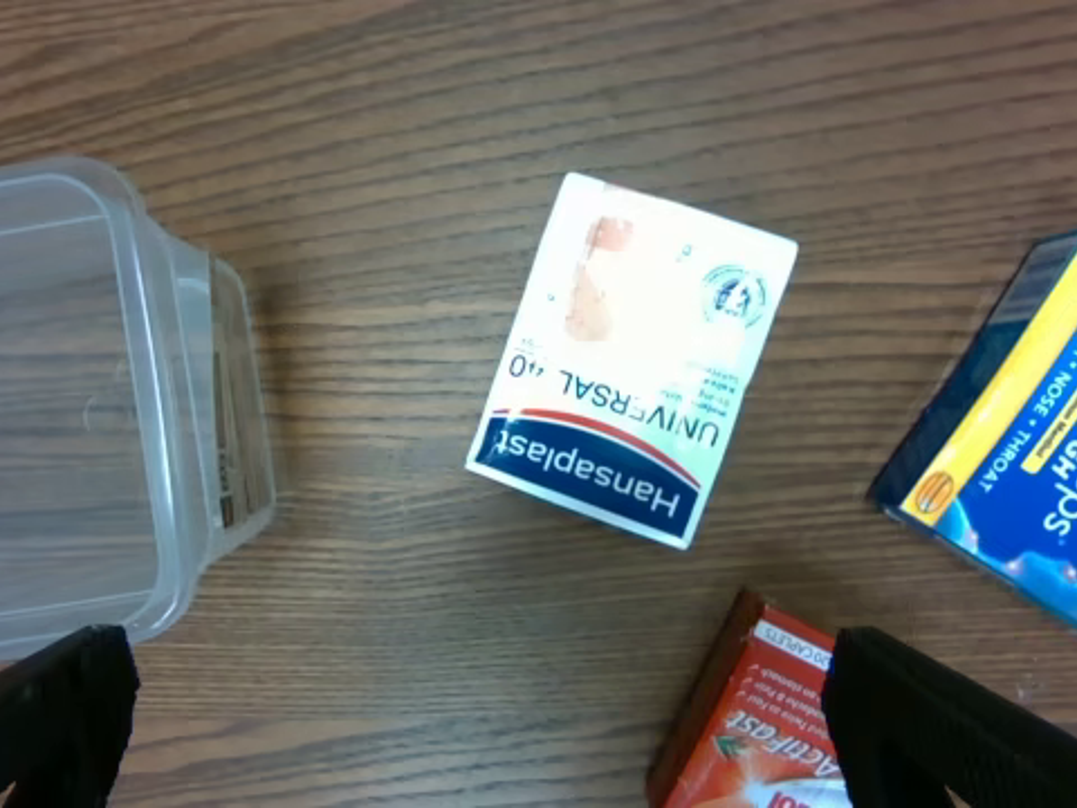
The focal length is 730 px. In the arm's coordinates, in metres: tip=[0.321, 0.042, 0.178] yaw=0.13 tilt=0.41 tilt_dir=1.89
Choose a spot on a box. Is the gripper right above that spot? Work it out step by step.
Box: pixel (1037, 472)
Going straight down, the gripper lands at: (507, 493)
Gap right in the picture ≈ 0.172 m
Gap up in the picture ≈ 0.010 m
Picture right, in the arm's axes = (cos(yaw), sin(yaw)) = (cos(0.13), sin(0.13)) = (0.992, 0.130)
Picture up, in the arm's axes = (-sin(yaw), cos(yaw)) = (-0.130, 0.992)
Move = gap right × picture right + gap up × picture up = 0.172 × (0.992, 0.130) + 0.010 × (-0.130, 0.992) = (0.169, 0.032) m
Goal = tip + move = (0.321, 0.042) + (0.169, 0.032) = (0.490, 0.074) m
Distance to move = √(0.169² + 0.032²) = 0.172 m
Lined up (within 0.02 m)? 0.172 ≥ 0.02, so no
